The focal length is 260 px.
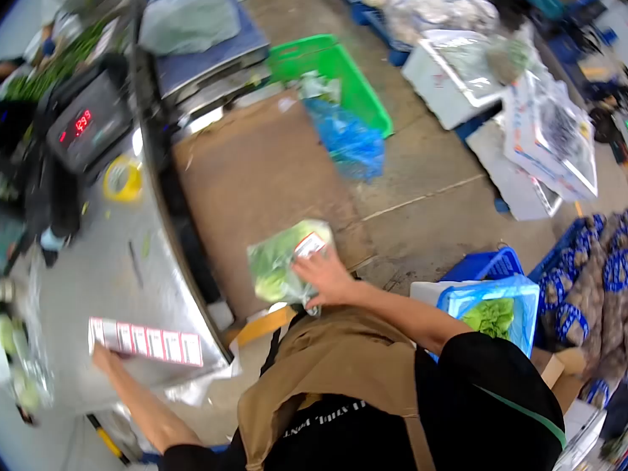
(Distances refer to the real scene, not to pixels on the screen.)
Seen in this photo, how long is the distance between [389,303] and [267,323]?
1.032 meters

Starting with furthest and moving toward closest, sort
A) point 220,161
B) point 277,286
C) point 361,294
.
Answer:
point 220,161 > point 277,286 > point 361,294

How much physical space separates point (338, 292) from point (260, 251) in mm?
224

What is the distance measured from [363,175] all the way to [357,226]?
411mm

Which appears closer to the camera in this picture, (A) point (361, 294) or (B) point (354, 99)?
(A) point (361, 294)

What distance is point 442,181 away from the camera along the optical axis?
1361 mm

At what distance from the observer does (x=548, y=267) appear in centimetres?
122.8

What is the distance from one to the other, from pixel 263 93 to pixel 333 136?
43.6cm

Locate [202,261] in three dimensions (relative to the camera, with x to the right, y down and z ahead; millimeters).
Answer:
(-509, 115, 1105)

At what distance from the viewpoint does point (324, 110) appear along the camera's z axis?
128.5 centimetres

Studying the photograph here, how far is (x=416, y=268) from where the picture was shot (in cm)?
133.7

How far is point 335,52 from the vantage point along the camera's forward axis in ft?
3.557

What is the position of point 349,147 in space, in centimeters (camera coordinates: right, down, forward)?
(13.7, -34.4, 97.2)

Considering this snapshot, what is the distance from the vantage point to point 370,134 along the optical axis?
1012 millimetres

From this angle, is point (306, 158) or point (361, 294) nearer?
point (361, 294)

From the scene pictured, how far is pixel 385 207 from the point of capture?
137.2 centimetres

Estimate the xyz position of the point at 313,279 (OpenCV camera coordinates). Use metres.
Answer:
(-0.001, 0.093, 0.544)

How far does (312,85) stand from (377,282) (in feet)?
3.670

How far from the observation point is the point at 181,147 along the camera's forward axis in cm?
71.9

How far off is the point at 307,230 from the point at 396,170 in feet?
3.072

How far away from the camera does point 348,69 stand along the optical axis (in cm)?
110.3

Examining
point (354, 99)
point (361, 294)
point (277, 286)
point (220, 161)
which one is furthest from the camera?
point (354, 99)

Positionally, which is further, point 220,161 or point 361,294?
point 220,161
